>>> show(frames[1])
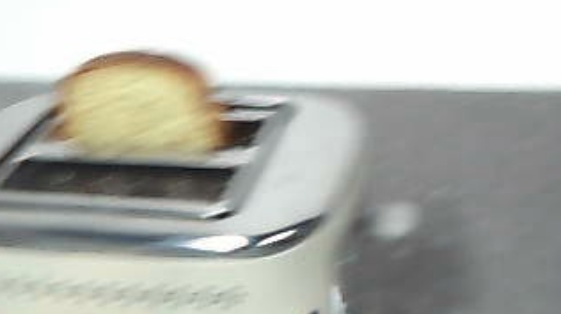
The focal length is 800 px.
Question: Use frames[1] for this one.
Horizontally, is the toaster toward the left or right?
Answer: left

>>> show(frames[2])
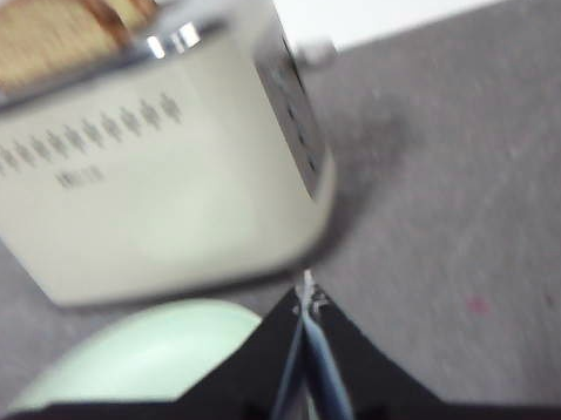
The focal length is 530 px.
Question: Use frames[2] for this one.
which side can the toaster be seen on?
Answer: left

